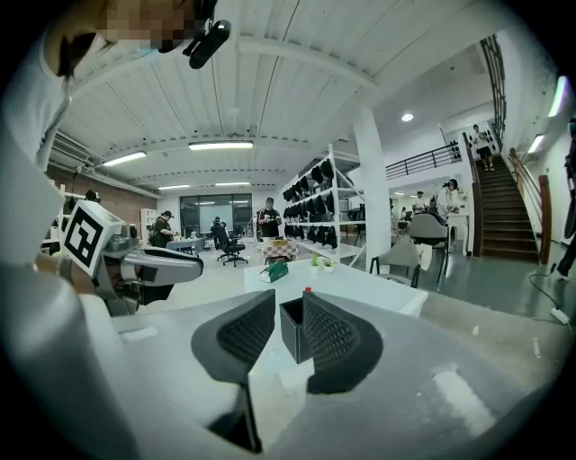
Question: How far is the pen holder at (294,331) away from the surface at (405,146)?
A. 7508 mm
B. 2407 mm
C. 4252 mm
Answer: A.

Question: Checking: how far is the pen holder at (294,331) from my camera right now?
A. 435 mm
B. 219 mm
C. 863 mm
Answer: B.

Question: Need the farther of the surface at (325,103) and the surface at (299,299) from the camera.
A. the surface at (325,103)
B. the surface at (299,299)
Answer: A.

